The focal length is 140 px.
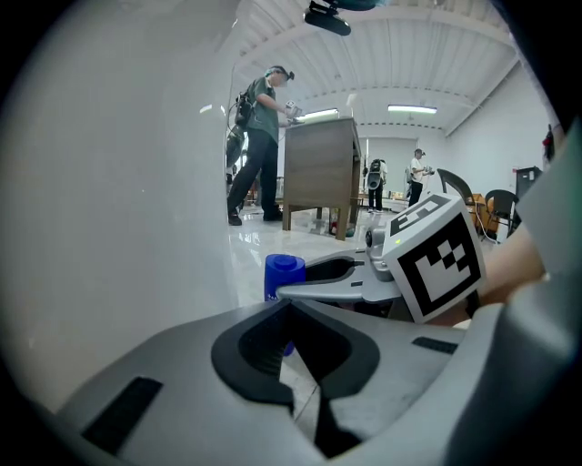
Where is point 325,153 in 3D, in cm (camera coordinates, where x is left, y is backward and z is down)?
(-21.4, -76.4, -47.6)

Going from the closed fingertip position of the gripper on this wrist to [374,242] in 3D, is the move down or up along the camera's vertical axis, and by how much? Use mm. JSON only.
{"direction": "up", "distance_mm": 42}

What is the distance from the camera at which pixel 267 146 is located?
1.124m

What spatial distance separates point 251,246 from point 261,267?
0.232 m

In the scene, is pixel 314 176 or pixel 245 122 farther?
pixel 245 122

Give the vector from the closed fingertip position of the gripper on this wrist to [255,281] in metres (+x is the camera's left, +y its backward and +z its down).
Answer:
(0.116, -0.305, 0.109)

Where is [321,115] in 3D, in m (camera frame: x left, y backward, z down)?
(-0.858, -3.058, -3.172)

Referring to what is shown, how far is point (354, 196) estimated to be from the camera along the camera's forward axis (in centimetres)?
139.0

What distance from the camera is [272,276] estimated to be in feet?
0.519

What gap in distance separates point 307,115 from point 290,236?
3942 millimetres

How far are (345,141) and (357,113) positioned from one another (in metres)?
4.207

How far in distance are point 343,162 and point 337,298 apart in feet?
2.686

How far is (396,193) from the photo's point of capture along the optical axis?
392.8cm

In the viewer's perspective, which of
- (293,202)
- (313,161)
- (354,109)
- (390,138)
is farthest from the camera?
(390,138)

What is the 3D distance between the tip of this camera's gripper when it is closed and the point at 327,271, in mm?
74

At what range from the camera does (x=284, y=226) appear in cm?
103.3

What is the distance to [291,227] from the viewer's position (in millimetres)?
1157

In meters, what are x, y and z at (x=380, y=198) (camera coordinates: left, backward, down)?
(-2.267, -3.038, -0.802)

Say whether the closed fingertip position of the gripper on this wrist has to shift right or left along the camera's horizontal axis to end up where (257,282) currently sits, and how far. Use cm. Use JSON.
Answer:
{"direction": "left", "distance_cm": 10.9}

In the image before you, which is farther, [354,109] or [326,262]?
[354,109]

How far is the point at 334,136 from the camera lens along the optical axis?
711 mm

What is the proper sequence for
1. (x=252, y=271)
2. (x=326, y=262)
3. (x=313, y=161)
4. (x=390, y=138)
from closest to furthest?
(x=326, y=262), (x=252, y=271), (x=313, y=161), (x=390, y=138)

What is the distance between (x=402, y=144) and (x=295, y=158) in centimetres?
511.4

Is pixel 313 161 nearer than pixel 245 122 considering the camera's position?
Yes

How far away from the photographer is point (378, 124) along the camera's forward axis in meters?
3.501

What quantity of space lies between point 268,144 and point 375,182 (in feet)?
9.372

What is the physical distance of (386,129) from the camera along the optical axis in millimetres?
3432
